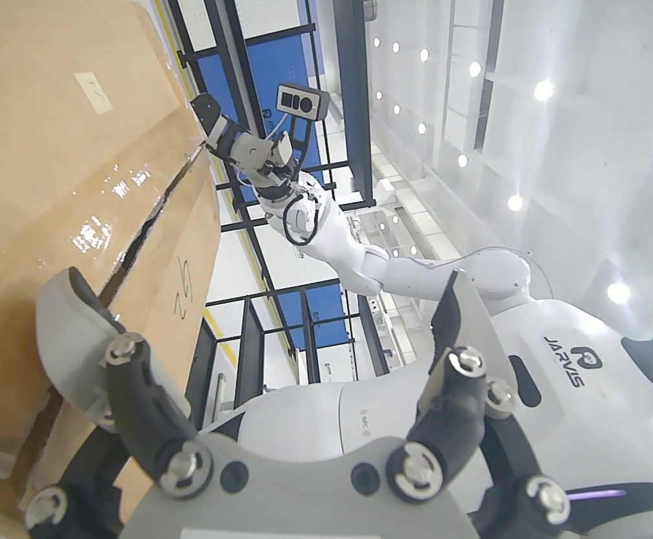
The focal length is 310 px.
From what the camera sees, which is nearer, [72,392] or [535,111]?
[72,392]

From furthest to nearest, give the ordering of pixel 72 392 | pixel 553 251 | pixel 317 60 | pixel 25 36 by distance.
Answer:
pixel 553 251
pixel 317 60
pixel 25 36
pixel 72 392

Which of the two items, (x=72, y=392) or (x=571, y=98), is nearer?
(x=72, y=392)

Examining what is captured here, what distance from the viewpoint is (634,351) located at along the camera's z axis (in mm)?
408

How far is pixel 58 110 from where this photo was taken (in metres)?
0.117

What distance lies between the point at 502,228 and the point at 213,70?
452.8 cm

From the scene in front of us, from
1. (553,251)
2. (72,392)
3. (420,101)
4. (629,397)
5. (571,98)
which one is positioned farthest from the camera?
(420,101)

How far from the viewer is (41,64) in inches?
4.27

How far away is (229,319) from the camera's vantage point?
2.476 metres

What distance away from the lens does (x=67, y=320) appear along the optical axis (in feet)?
0.259

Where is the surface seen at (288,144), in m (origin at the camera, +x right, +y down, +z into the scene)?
(-0.046, -0.152, 0.368)

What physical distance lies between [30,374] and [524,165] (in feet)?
17.479

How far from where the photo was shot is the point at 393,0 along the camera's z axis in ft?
16.444

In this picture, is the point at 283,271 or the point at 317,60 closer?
the point at 317,60

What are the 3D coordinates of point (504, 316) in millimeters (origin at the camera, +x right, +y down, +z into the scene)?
(276, 73, 493)

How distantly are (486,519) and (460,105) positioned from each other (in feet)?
19.505

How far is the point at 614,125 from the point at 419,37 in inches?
130.55

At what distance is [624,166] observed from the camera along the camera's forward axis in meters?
3.367

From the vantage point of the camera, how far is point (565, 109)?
3.746 m

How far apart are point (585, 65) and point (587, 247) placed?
6.979 ft

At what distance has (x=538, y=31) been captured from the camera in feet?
12.264

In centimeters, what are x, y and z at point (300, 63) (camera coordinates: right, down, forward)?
(-22.5, -181.7, 262.2)

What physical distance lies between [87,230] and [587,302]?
516.2 cm
